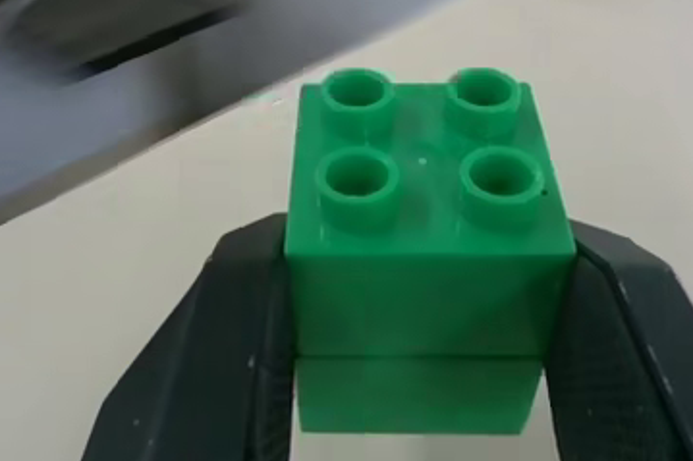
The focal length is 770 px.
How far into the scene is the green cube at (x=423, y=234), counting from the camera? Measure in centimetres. 8.3 cm
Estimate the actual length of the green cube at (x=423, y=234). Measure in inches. 1.8 in
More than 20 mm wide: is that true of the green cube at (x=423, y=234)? Yes
